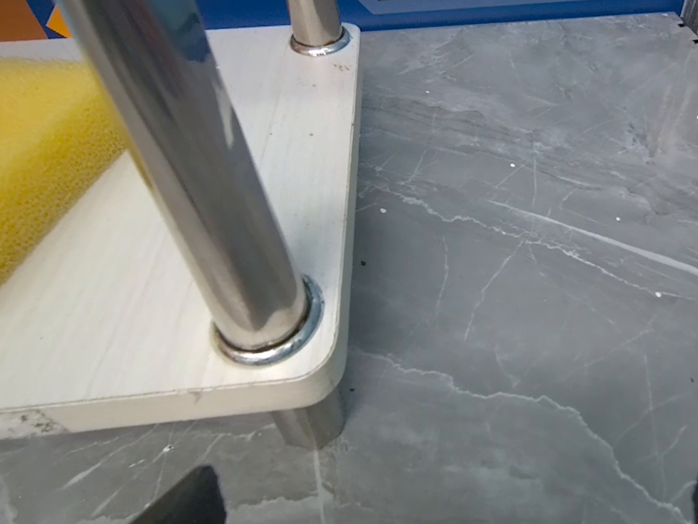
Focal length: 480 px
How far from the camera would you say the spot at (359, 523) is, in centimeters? Roughly 17.4 cm.
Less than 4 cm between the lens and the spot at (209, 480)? Nope.
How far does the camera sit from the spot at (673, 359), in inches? Roughly 7.1 in.
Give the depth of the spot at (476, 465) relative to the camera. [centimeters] Roughly 17.5 cm.
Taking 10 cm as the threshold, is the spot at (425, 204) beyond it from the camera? Yep.
